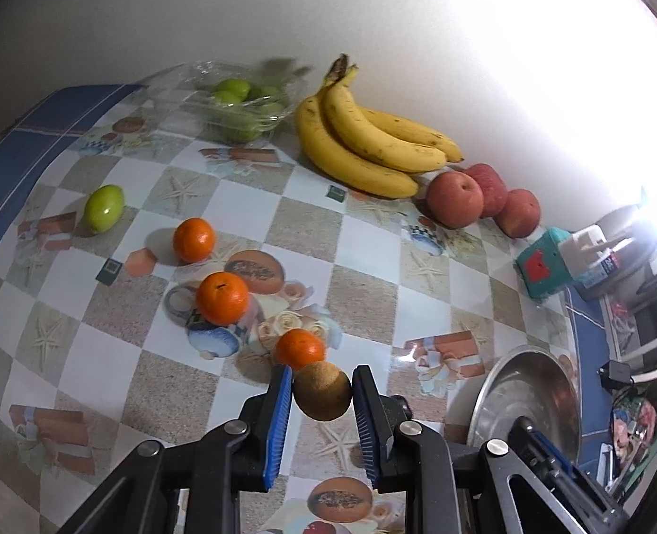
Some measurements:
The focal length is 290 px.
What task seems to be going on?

Picking up a round brown fruit

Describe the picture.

A gripper holds a round brown fruit over a table with a checkered cloth, where there are oranges, bananas, reddish fruits, green fruits and a metal bowl.

Judging from the image, how far is point 340,211 from the lone green fruit at 104,208 (metres)?

0.233 m

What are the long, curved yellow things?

They are a bunch of bananas.

